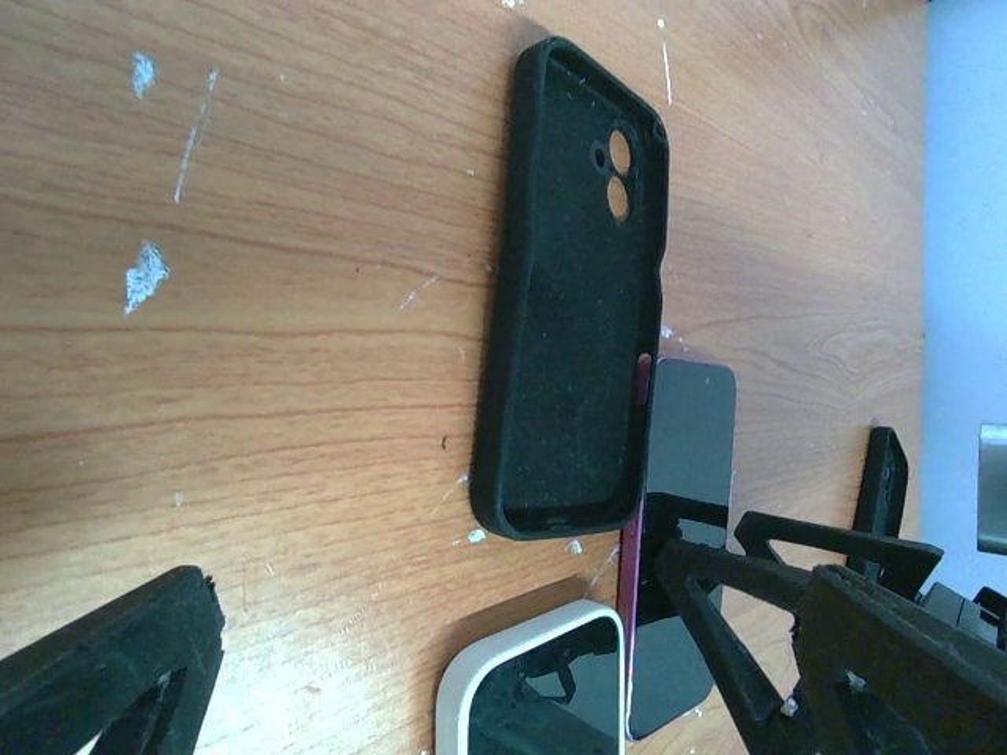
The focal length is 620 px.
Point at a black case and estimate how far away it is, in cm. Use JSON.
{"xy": [564, 401], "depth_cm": 19.8}
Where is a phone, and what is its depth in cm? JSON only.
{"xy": [689, 464], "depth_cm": 25.2}
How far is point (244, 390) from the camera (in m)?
0.130
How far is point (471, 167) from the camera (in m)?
0.175
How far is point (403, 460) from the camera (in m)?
0.160
